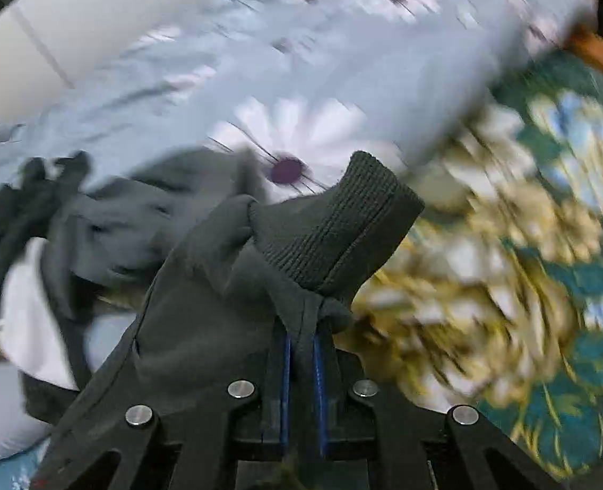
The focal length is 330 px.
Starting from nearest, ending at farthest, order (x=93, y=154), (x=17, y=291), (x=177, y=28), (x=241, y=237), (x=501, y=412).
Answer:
(x=241, y=237)
(x=501, y=412)
(x=17, y=291)
(x=93, y=154)
(x=177, y=28)

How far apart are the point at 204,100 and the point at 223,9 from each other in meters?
0.519

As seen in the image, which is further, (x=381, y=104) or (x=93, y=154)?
(x=93, y=154)

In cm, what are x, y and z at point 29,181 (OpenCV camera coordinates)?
(-47.6, -11.1, 41.9)

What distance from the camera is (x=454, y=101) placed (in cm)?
30.5

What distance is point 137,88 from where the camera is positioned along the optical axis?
0.605 m

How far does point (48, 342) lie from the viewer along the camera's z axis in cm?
27.9

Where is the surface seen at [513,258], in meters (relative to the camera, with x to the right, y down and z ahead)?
(0.197, 0.013, 0.259)

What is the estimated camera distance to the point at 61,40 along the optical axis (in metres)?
0.906

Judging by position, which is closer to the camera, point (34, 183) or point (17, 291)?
point (17, 291)

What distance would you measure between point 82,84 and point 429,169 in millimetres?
1165

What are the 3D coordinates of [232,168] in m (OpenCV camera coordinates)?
(-0.062, -0.070, 0.289)

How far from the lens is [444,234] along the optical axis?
11.51 inches

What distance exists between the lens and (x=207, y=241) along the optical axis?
0.559 ft

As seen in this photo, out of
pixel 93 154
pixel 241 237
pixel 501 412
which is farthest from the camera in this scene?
pixel 93 154

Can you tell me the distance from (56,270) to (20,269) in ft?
0.420

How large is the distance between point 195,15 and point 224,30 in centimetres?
29.3

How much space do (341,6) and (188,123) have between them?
348mm

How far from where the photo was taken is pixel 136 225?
23.7 cm

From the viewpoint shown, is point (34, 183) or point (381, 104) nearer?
point (381, 104)

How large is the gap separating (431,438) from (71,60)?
5.365 feet

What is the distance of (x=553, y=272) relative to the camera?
0.779 feet

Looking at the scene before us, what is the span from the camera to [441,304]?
10.25 inches
